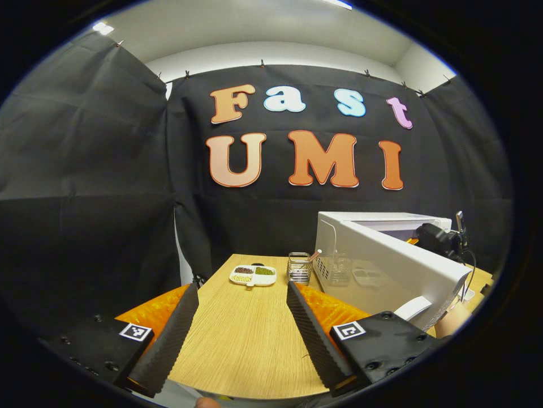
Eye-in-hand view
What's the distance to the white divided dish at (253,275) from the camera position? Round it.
25 in
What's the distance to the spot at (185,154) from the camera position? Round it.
37 in
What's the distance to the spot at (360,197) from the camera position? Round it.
35 in
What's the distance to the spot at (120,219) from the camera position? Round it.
21 in
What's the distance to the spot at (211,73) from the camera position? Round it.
36 in
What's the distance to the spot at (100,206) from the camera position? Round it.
17 in
